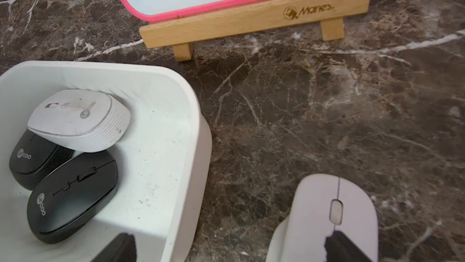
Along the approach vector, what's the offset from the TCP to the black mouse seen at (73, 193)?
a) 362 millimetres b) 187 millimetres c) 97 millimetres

c

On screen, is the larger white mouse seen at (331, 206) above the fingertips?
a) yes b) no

a

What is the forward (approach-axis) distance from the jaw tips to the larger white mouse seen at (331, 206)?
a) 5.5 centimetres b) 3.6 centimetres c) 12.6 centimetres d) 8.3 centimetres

a

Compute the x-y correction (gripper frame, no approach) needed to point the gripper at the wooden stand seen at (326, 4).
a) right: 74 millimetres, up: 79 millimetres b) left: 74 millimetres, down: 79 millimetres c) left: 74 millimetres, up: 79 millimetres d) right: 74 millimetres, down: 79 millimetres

a

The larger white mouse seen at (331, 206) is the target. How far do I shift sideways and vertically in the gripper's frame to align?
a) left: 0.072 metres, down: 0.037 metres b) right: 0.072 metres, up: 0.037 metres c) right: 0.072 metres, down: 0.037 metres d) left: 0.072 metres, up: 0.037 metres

c

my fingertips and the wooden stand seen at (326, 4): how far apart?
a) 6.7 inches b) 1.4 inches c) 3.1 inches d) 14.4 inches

a

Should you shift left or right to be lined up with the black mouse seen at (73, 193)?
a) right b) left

b

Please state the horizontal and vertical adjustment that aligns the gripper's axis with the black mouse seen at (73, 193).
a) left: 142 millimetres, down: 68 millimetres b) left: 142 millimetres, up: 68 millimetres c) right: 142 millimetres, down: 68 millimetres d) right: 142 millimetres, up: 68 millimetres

a

